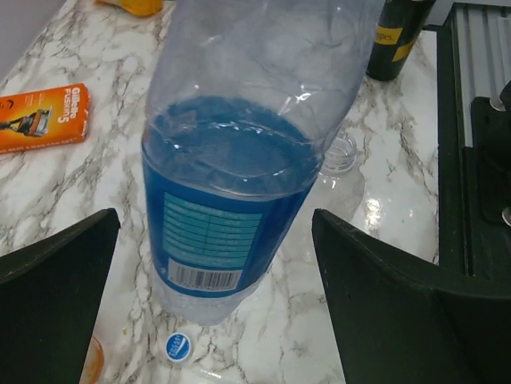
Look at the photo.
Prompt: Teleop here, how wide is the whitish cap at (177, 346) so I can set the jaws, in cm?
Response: approx. 2.8 cm

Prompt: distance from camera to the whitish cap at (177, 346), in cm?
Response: approx. 36.6 cm

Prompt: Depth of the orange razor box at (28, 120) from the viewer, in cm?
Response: approx. 52.8 cm

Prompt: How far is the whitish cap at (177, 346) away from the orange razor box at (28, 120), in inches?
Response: approx. 15.7 in

